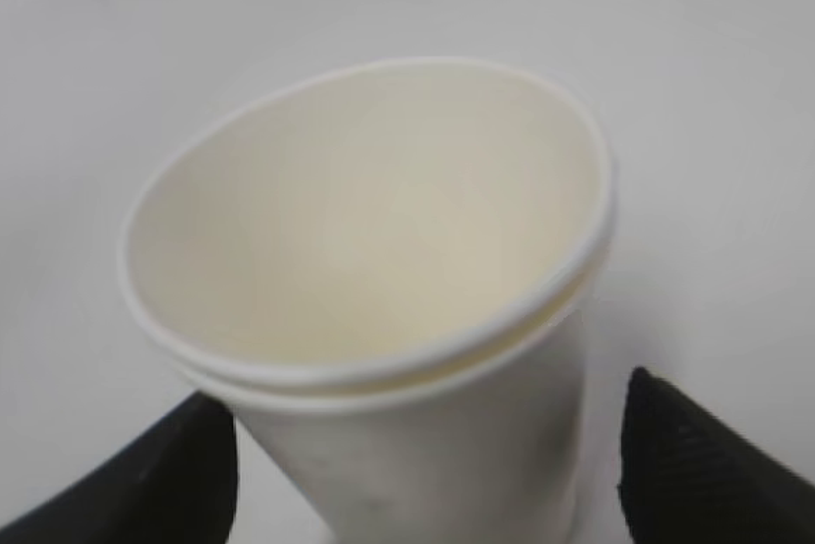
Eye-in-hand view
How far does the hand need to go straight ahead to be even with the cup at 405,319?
2.4 cm.

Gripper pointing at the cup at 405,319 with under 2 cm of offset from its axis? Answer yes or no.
Yes.

